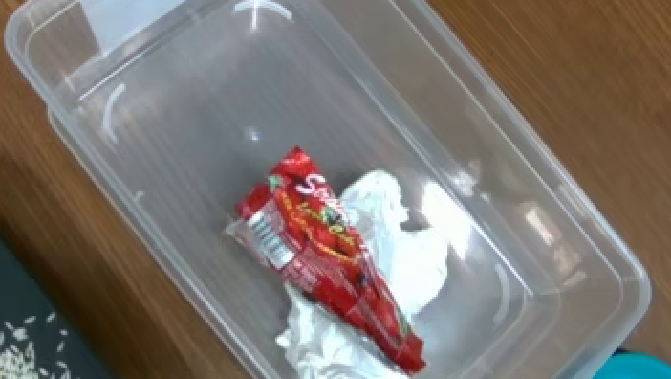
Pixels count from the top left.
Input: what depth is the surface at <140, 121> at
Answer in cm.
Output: Approximately 39.7 cm.
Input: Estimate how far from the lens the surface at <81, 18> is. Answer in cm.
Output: Approximately 32.4 cm.
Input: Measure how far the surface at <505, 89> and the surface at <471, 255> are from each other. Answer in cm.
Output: Approximately 12.6 cm.
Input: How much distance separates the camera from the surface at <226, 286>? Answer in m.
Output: Approximately 0.386 m.
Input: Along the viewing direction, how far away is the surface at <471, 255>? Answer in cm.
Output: Approximately 42.0 cm.
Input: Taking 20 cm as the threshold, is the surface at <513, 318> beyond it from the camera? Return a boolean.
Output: True
